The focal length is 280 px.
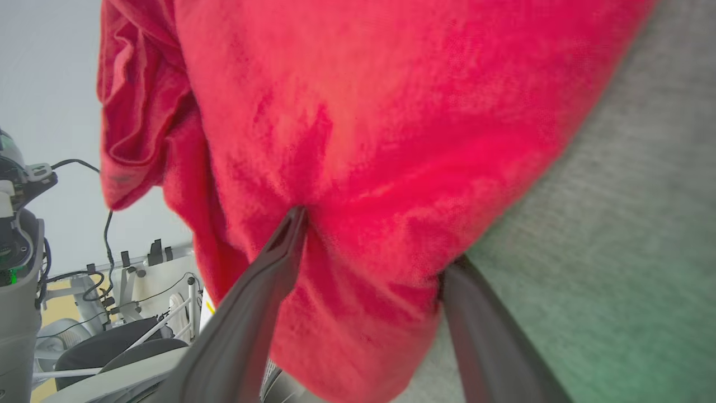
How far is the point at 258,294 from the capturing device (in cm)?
7.0

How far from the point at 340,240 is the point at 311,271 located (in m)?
0.02

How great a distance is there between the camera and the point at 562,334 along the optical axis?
73 millimetres

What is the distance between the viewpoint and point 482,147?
0.07 m

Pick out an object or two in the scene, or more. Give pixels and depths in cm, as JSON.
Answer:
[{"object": "red cloth", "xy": [363, 112], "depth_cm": 8.5}]

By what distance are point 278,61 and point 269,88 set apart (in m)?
0.01

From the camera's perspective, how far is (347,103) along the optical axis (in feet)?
0.29

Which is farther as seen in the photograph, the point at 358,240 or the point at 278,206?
the point at 278,206

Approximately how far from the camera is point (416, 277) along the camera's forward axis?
0.08 metres

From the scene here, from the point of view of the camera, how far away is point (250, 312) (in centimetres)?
6.6

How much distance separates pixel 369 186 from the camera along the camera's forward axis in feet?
0.30

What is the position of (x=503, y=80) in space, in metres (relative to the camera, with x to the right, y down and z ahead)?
(0.034, -0.027, 0.064)

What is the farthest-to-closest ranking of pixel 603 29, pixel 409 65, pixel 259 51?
pixel 259 51, pixel 409 65, pixel 603 29

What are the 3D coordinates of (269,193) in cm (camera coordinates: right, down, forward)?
(-3.7, -0.2, 11.6)

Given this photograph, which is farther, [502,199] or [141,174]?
[141,174]

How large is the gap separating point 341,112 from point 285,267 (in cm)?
5.2

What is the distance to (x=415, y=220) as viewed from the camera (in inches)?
3.10

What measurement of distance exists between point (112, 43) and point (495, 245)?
17.8 centimetres
